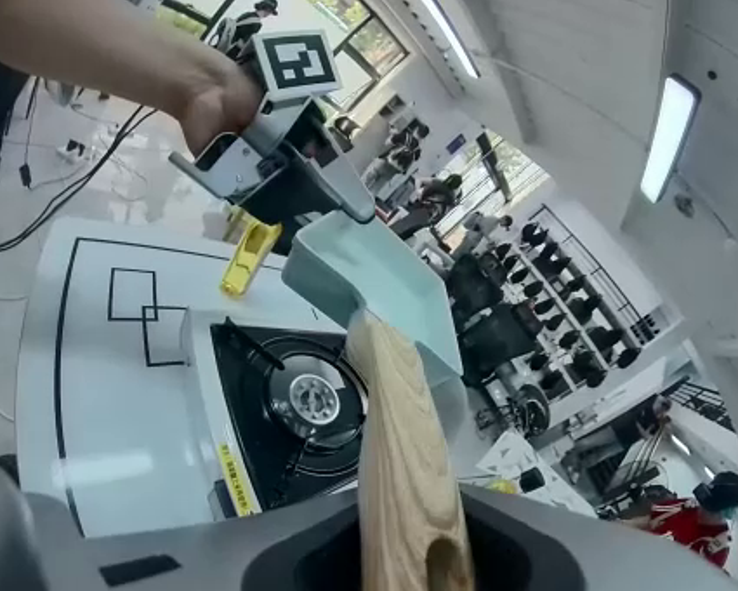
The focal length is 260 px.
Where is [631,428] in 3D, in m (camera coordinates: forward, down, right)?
(2.063, 1.564, 3.361)

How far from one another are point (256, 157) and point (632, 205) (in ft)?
11.83

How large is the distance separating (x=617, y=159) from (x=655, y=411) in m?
3.18

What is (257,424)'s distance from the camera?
24.0cm

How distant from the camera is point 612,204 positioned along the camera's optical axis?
2445mm

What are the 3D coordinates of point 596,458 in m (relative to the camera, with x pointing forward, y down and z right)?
(2.268, 2.084, 3.048)

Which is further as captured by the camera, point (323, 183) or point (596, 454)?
point (596, 454)

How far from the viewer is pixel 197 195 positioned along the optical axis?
2.17m

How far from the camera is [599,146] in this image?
211.6 cm

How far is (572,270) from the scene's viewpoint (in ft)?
8.17

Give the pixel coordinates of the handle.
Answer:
(400, 482)

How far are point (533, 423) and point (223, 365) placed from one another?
272.9cm

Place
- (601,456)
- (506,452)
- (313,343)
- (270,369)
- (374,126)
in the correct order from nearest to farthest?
(270,369)
(313,343)
(506,452)
(601,456)
(374,126)

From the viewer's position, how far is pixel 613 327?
83.17 inches

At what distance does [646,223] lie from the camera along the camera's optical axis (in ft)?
6.83

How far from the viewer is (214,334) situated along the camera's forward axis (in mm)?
288

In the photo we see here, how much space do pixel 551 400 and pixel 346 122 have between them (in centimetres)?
391.7

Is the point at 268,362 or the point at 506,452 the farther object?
the point at 506,452

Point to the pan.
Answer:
[374,301]
